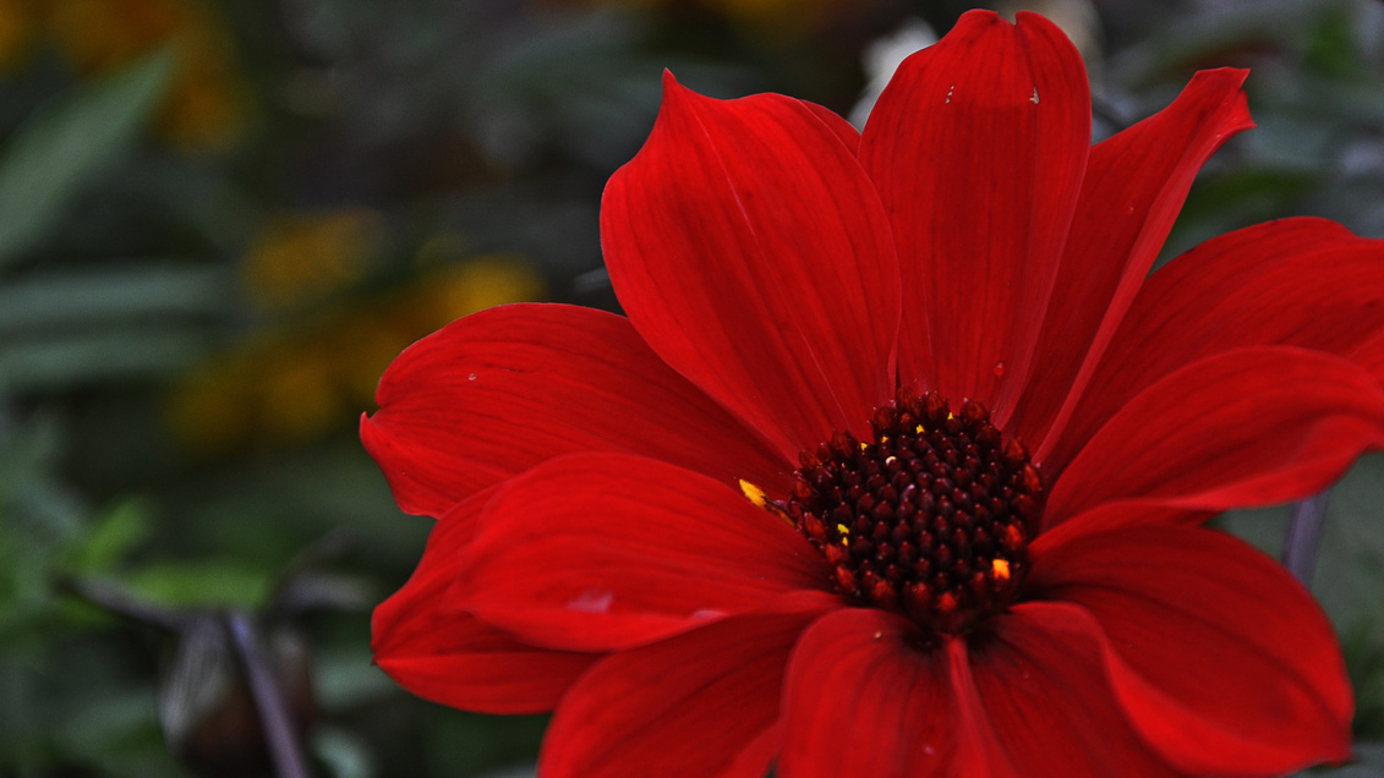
With the gripper opened to 0.9cm, will the flower center disc near column 923, row 511 fit between the fingers? Answer yes or no.
No.
Guess how far the green leaf near column 98, row 296 is from the lens. In cm, please. Digits only.
29.6
